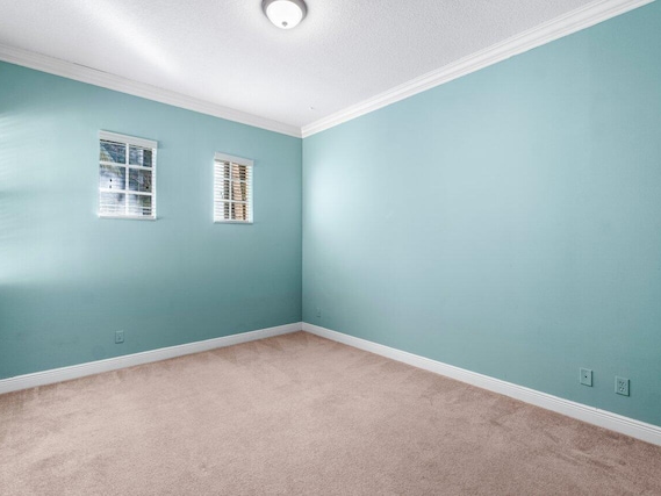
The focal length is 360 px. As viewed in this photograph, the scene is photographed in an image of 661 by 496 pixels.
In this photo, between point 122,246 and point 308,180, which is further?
point 308,180

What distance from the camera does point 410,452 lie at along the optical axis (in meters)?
2.13

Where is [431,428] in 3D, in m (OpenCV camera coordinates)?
(0.68, 1.21, 2.41)

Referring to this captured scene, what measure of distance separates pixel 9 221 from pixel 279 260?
9.04ft

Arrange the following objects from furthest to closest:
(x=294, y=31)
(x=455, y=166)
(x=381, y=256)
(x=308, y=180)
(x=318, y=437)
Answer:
(x=308, y=180) → (x=381, y=256) → (x=455, y=166) → (x=294, y=31) → (x=318, y=437)

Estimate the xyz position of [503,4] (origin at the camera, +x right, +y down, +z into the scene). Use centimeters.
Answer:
(117, -165, 244)

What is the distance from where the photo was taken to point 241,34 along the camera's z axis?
8.93 ft

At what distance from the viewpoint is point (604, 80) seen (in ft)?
8.11

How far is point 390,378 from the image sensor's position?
10.9ft

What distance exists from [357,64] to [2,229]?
3.29 metres

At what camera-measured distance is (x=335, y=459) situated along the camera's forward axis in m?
2.05

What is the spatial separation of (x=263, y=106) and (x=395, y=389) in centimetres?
337

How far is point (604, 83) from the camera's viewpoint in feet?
8.11

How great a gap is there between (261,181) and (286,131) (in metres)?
0.82

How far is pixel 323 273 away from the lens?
4714 mm

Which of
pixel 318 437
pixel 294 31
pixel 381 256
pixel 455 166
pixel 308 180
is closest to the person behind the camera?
pixel 318 437

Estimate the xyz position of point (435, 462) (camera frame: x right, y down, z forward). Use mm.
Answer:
(591, 1217, 2031)

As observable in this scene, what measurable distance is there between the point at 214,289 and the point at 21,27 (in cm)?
280

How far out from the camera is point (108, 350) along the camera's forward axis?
3.40m

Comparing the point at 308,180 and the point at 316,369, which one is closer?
the point at 316,369

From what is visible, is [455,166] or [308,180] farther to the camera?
[308,180]

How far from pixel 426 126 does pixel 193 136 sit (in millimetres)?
2527

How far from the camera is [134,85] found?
3.50 metres
